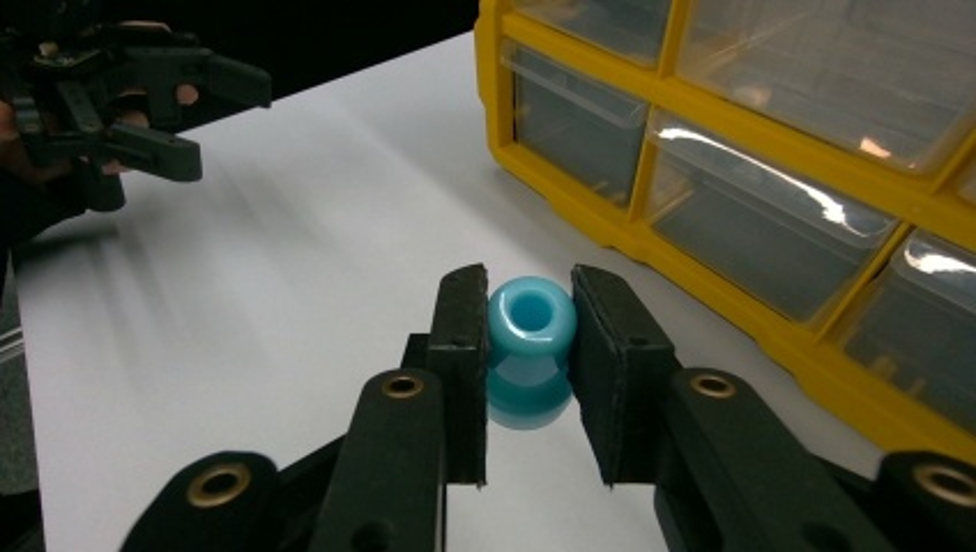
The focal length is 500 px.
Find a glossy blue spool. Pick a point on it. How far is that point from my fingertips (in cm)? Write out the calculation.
Where the fingertips would meet: pixel (525, 305), depth ≈ 11.2 cm
Glossy blue spool: pixel (530, 304), depth ≈ 9.7 cm
Forward = object depth − fingertip depth = 9.7 − 11.2 = -1.5 cm
Right of the fingertips ≈ 0.0 cm
Down from the fingertips ≈ -0.1 cm
Total distance = √(forward² + right² + down²) = √((-1.5)² + 0.0² + (-0.1)²) = 1.5 cm
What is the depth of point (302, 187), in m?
0.401
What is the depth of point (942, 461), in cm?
5.9
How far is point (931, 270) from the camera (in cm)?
18.2
